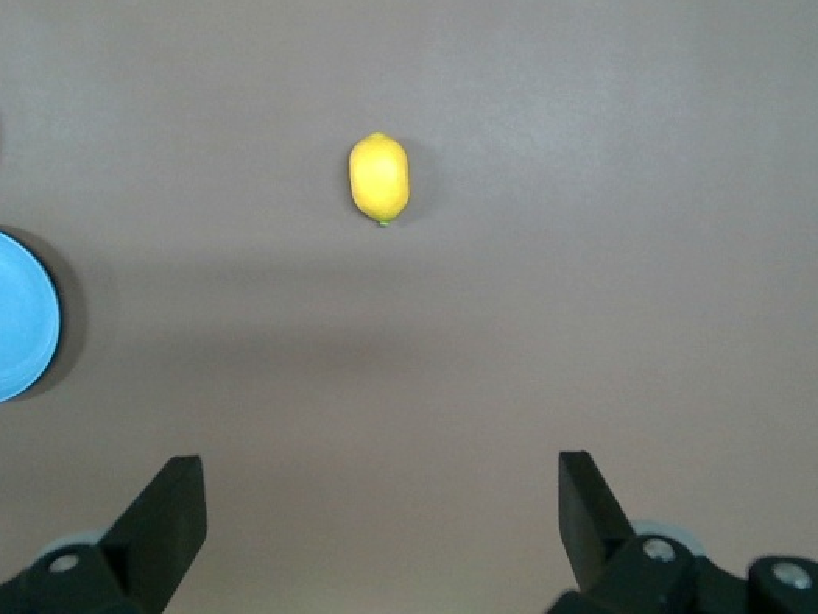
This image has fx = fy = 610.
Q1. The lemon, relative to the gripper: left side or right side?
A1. left

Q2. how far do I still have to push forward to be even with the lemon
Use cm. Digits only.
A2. 43.5

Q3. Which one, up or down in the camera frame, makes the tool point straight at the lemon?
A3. up

